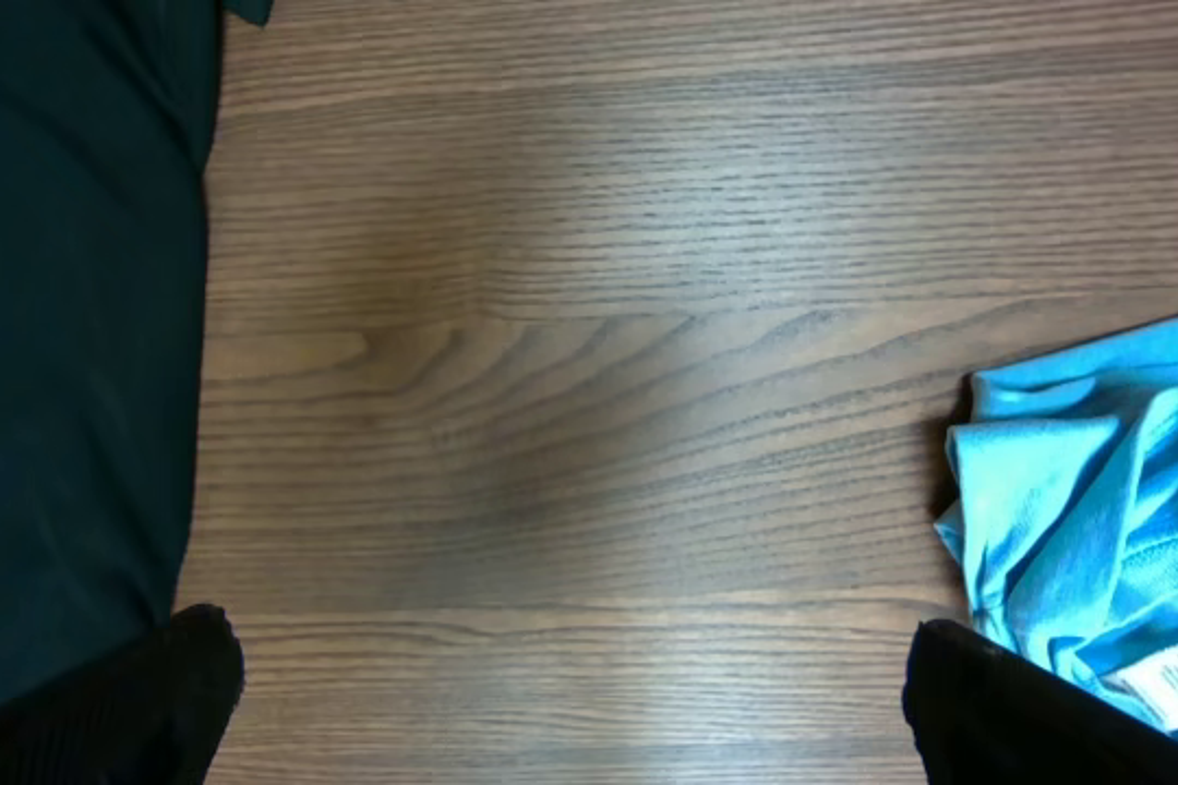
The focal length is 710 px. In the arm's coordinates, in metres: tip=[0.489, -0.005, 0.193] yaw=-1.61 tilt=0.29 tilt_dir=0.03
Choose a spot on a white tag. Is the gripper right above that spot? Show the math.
White tag: pixel (1170, 679)
Spot straight below the gripper: (581, 398)
Gap right in the picture ≈ 0.244 m
Gap up in the picture ≈ -0.112 m
Picture right, in the arm's axes = (cos(yaw), sin(yaw)) = (cos(-1.61), sin(-1.61)) = (-0.039, -0.999)
Picture up, in the arm's axes = (-sin(yaw), cos(yaw)) = (0.999, -0.039)
Move = gap right × picture right + gap up × picture up = 0.244 × (-0.039, -0.999) + (-0.112) × (0.999, -0.039) = (-0.121, -0.239) m
Target = tip + move = (0.489, -0.005) + (-0.121, -0.239) = (0.368, -0.244) m
Length of the move = √((-0.121)² + (-0.239)²) = 0.268 m
Lined up (within 0.02 m)? 0.268 ≥ 0.02, so no
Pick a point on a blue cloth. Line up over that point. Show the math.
Blue cloth: pixel (1102, 526)
Spot straight below the gripper: (581, 398)
Gap right in the picture ≈ 0.199 m
Gap up in the picture ≈ -0.042 m
Picture right, in the arm's axes = (cos(yaw), sin(yaw)) = (cos(-1.61), sin(-1.61)) = (-0.039, -0.999)
Picture up, in the arm's axes = (-sin(yaw), cos(yaw)) = (0.999, -0.039)
Move = gap right × picture right + gap up × picture up = 0.199 × (-0.039, -0.999) + (-0.042) × (0.999, -0.039) = (-0.050, -0.197) m
Target = tip + move = (0.489, -0.005) + (-0.050, -0.197) = (0.439, -0.202) m
Length of the move = √((-0.050)² + (-0.197)²) = 0.203 m
Already lined up (within 0.02 m)? 0.203 ≥ 0.02, so no
